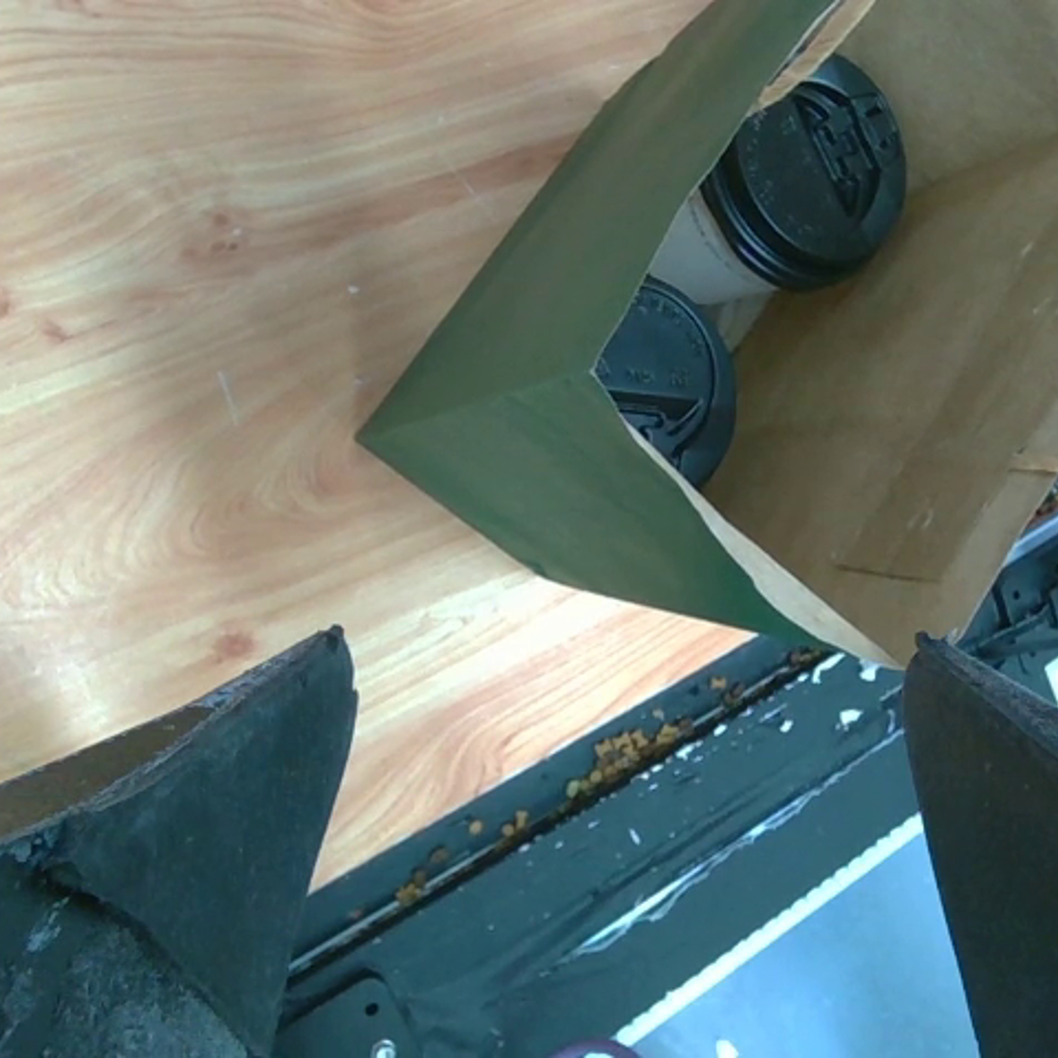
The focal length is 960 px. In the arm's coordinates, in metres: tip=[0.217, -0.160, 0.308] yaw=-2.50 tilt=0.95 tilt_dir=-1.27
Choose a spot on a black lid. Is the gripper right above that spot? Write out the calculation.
Black lid: pixel (803, 186)
Spot straight below the gripper: (339, 566)
Gap right in the image ~ 0.141 m
Gap up in the image ~ 0.143 m
Image right, in the arm's axes = (cos(yaw), sin(yaw)) = (cos(-2.50), sin(-2.50)) = (-0.801, -0.598)
Image up, in the arm's axes = (-sin(yaw), cos(yaw)) = (0.598, -0.801)
Move = gap right * image right + gap up * image up = 0.141 * (-0.801, -0.598) + 0.143 * (0.598, -0.801) = (-0.027, -0.199) m
Goal = tip + move = (0.217, -0.160) + (-0.027, -0.199) = (0.190, -0.359) m
Length of the move = sqrt((-0.027)**2 + (-0.199)**2) = 0.201 m
Lined up (within 0.02 m)? 0.201 >= 0.02, so no
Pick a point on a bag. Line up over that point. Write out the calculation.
Bag: pixel (926, 369)
Spot straight below the gripper: (339, 566)
Gap right in the image ~ 0.148 m
Gap up in the image ~ 0.069 m
Image right, in the arm's axes = (cos(yaw), sin(yaw)) = (cos(-2.50), sin(-2.50)) = (-0.801, -0.598)
Image up, in the arm's axes = (-sin(yaw), cos(yaw)) = (0.598, -0.801)
Move = gap right * image right + gap up * image up = 0.148 * (-0.801, -0.598) + 0.069 * (0.598, -0.801) = (-0.077, -0.144) m
Goal = tip + move = (0.217, -0.160) + (-0.077, -0.144) = (0.140, -0.304) m
Length of the move = sqrt((-0.077)**2 + (-0.144)**2) = 0.163 m
Already lined up (within 0.02 m)? 0.163 >= 0.02, so no
